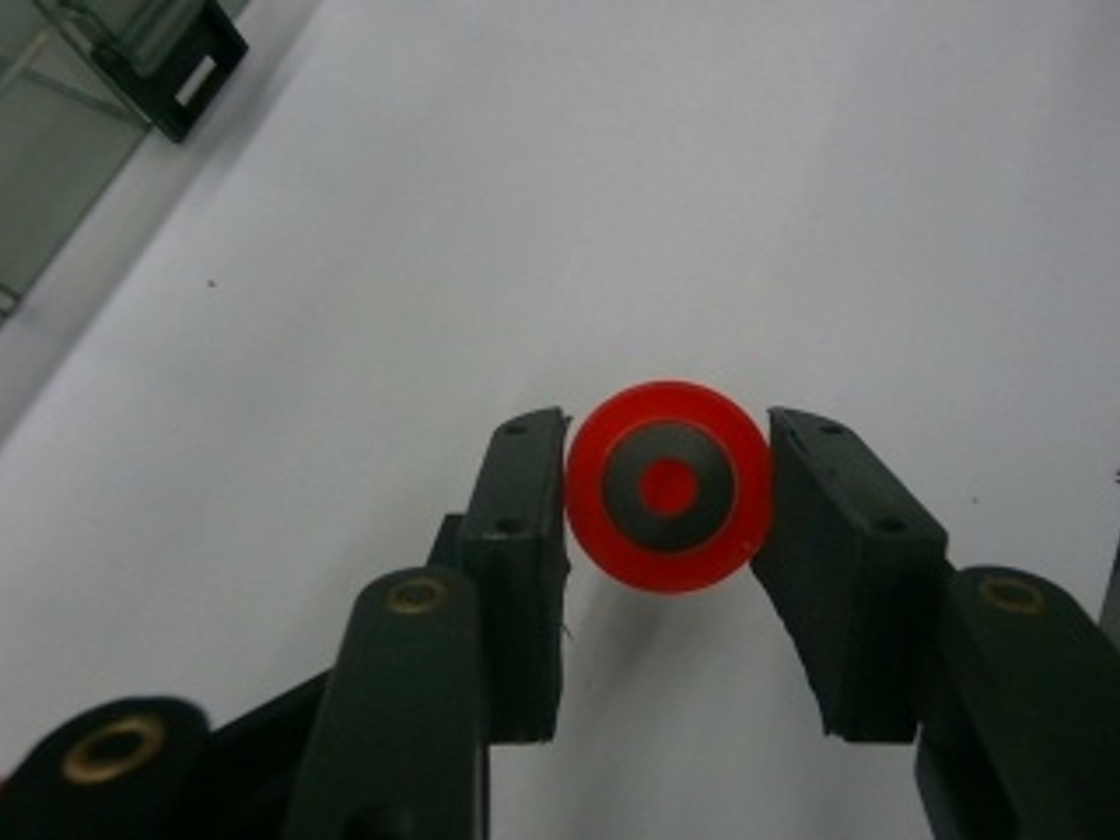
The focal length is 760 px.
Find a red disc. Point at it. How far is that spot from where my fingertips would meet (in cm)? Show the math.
Where the fingertips would meet: at (670, 470), depth ≈ 11.4 cm
Red disc: at (652, 404), depth ≈ 8.8 cm
Forward = object depth − fingertip depth = 8.8 − 11.4 = -2.6 cm
Right of the fingertips ≈ -0.4 cm
Down from the fingertips ≈ -0.9 cm
Total distance = √(forward² + right² + down²) = √((-2.6)² + (-0.4)² + (-0.9)²) = 2.8 cm
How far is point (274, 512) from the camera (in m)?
0.14
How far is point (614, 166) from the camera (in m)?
0.16
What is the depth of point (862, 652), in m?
0.07
